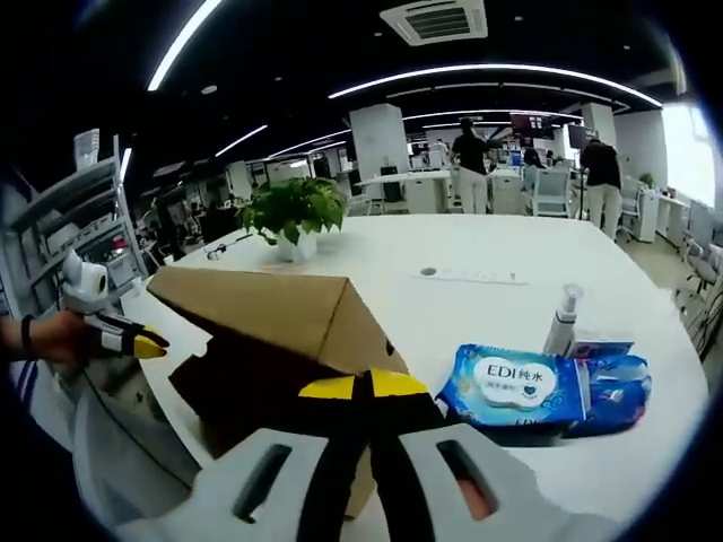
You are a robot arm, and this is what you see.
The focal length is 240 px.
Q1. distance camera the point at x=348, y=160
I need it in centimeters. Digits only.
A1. 537.8

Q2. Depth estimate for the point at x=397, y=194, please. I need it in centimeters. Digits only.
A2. 433.3

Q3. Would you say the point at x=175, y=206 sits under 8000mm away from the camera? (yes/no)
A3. yes

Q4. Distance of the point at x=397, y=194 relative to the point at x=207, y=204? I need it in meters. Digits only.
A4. 4.436

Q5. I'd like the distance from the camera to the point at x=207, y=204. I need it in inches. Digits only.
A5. 187.2

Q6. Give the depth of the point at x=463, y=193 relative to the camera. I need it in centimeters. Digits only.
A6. 247.1

